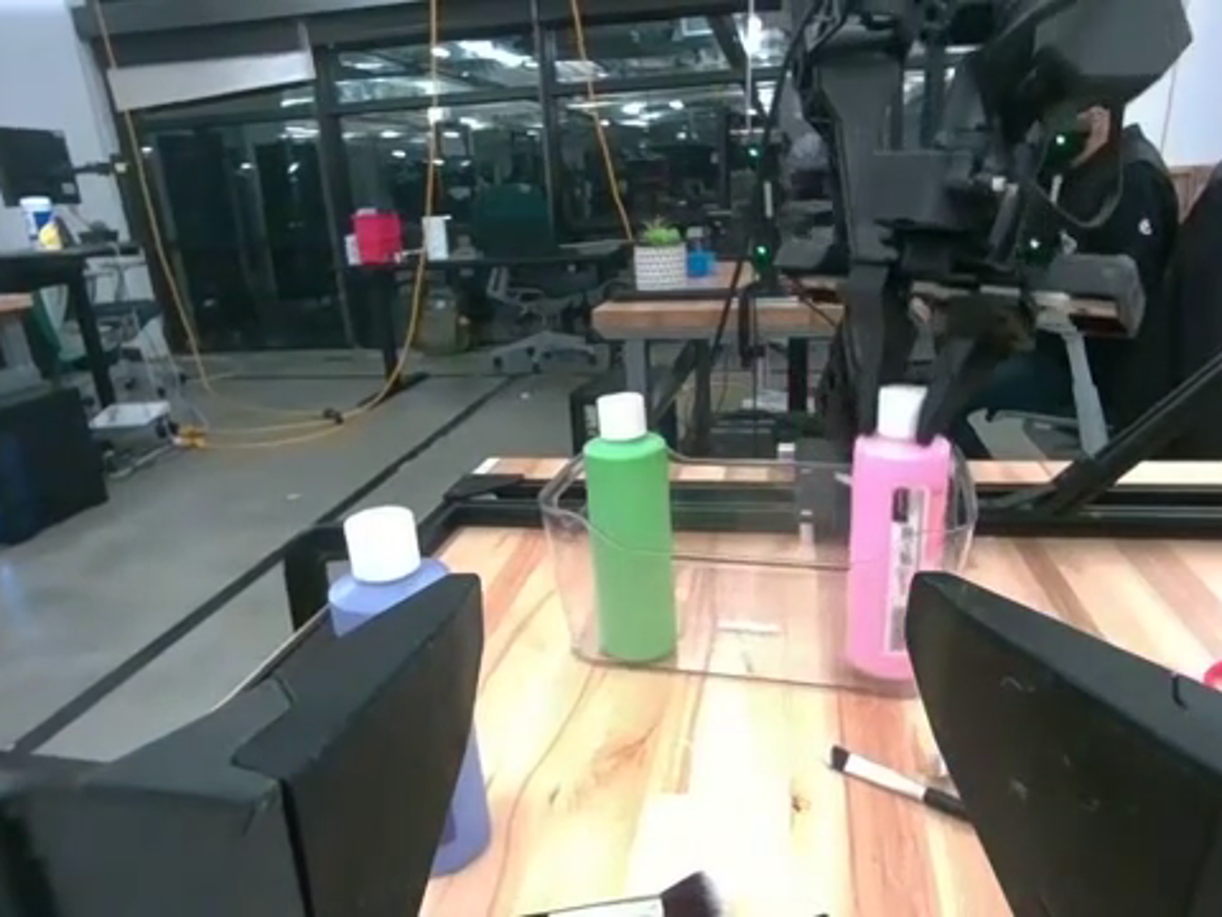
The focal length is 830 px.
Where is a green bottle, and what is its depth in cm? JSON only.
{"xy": [625, 454], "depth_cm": 46.8}
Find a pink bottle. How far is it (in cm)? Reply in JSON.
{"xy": [902, 469], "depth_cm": 42.5}
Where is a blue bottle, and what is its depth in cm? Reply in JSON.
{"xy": [388, 574], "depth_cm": 32.6}
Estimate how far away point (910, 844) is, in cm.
36.6
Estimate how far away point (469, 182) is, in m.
4.583
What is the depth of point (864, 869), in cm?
35.3
